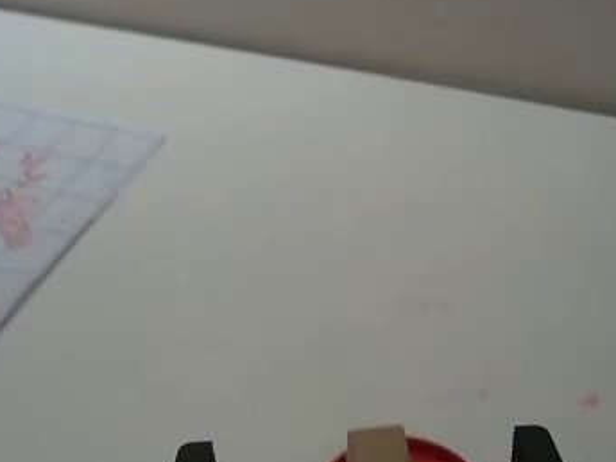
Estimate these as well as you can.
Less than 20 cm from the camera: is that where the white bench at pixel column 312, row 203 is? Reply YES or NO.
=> NO
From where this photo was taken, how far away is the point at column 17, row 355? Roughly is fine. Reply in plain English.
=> Maybe 29 cm.
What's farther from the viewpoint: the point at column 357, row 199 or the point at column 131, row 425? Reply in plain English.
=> The point at column 357, row 199 sits farther back.
